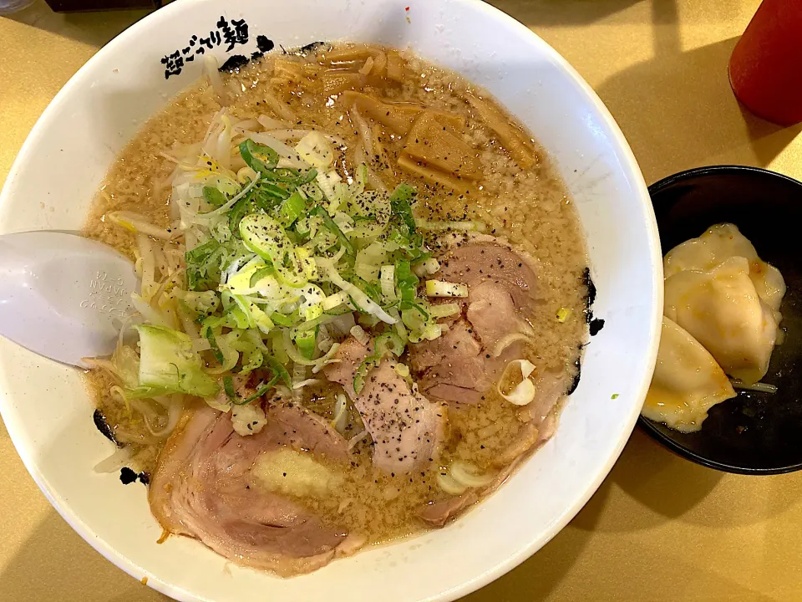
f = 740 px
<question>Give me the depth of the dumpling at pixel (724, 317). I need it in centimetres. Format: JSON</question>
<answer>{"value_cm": 28.0}</answer>
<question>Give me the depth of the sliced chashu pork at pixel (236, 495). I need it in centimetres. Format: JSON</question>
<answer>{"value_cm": 25.9}</answer>
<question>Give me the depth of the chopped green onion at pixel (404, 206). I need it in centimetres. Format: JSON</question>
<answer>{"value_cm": 26.2}</answer>
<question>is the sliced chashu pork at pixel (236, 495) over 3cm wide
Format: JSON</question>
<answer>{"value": true}</answer>
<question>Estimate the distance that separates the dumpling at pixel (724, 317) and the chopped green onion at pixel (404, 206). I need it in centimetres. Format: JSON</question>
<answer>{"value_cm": 12.8}</answer>
